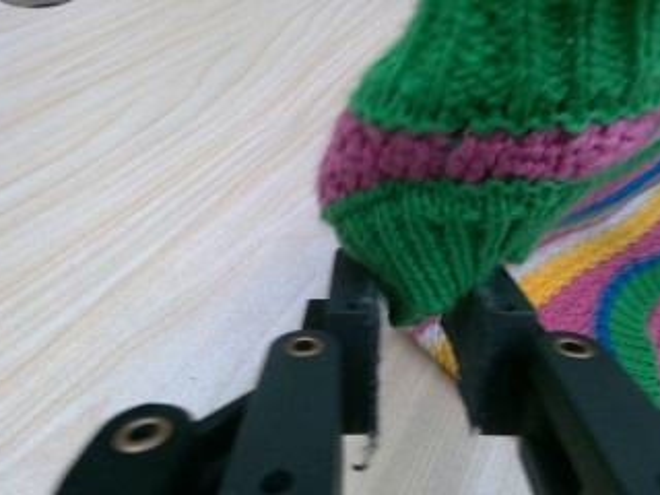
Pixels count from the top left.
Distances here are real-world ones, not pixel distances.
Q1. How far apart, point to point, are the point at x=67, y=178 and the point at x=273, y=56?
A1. 14.6 centimetres

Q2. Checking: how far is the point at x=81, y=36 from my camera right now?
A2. 28.6 centimetres

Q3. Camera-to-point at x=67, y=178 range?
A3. 21.1 centimetres

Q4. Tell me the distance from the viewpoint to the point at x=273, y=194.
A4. 21.3 centimetres

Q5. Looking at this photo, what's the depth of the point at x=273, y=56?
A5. 29.0 centimetres

